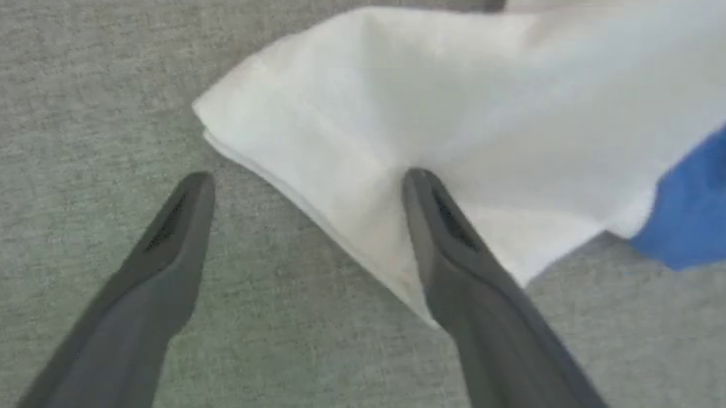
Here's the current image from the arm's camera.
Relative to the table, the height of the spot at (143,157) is 0.0 centimetres.
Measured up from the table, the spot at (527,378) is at 4.9 centimetres.
